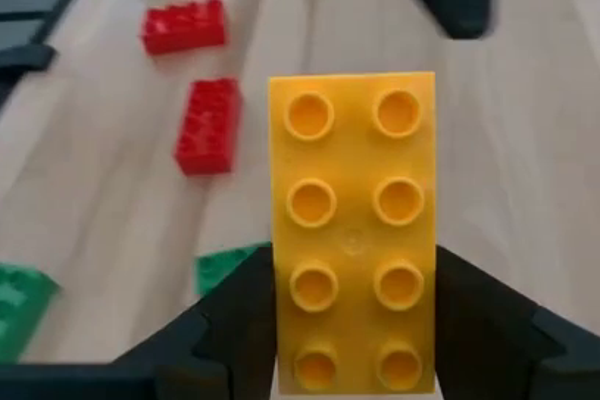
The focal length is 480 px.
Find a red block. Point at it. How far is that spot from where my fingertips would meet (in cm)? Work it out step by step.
Where the fingertips would meet: pixel (340, 266), depth ≈ 10.9 cm
Red block: pixel (203, 152), depth ≈ 27.7 cm
Ahead = object depth − fingertip depth = 27.7 − 10.9 = 16.8 cm
Right of the fingertips ≈ -6.3 cm
Down from the fingertips ≈ -3.8 cm
Distance = √(ahead² + right² + down²) = √(16.8² + (-6.3)² + (-3.8)²) = 18.3 cm
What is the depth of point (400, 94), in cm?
8.9
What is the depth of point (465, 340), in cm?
7.7
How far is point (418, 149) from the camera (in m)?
0.089
